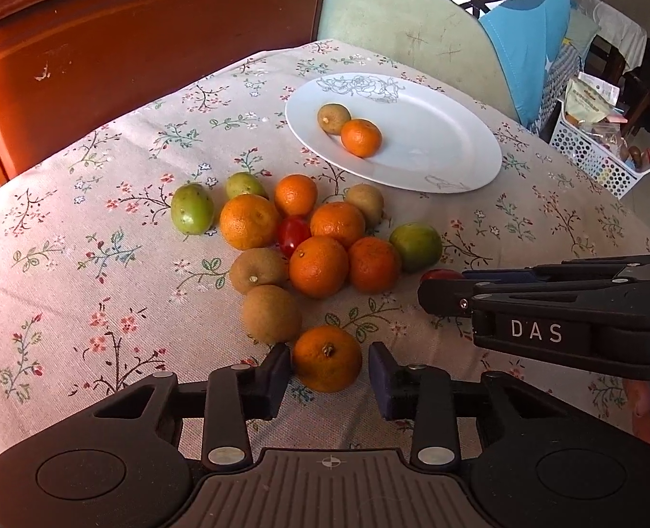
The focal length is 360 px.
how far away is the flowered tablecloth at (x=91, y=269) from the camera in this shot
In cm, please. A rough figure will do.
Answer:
18cm
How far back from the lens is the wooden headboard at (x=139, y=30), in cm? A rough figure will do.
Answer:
25cm
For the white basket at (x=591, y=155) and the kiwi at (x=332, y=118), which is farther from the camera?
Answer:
the white basket
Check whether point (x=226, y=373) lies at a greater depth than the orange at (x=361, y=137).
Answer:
nope
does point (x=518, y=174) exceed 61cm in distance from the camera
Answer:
nope
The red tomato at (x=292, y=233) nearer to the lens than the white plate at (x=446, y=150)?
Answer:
yep
